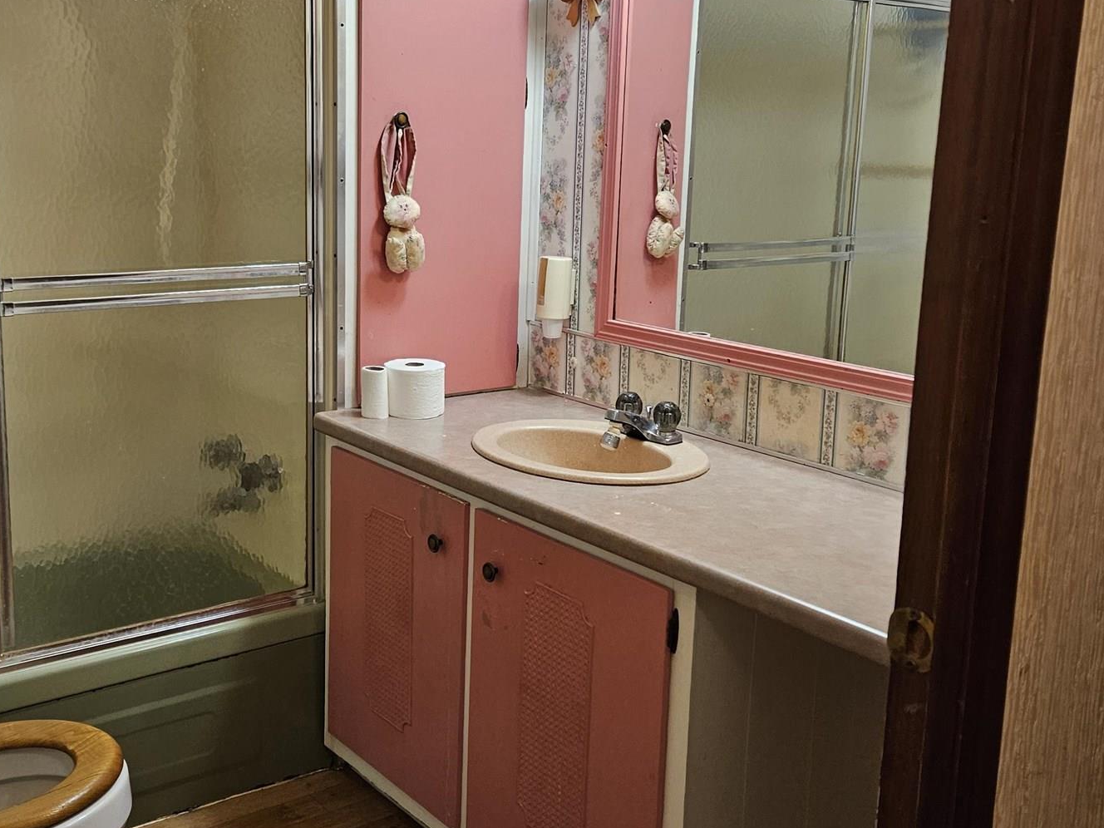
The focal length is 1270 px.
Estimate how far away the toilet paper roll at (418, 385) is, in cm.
267.9
